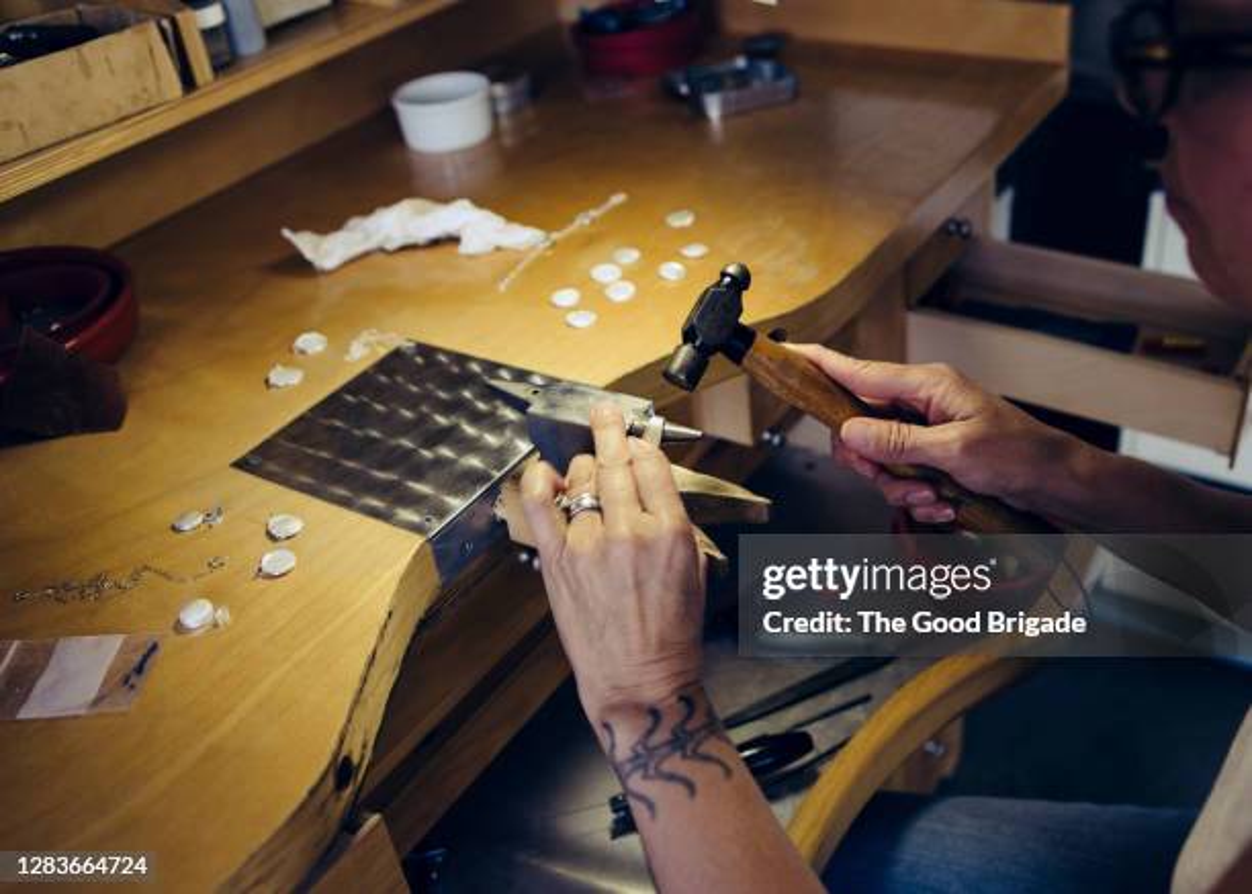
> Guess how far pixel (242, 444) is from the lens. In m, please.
1.11 m
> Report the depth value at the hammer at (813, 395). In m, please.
1.04 m
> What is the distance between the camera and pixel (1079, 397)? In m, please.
1.30 m
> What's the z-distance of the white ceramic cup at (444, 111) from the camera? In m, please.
1.47 m
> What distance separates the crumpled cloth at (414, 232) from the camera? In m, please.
1.31 m
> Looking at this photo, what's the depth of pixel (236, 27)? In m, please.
1.28 m
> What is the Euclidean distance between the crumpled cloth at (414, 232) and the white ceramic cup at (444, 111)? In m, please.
0.20 m
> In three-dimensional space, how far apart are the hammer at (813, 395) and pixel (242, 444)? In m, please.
0.36 m
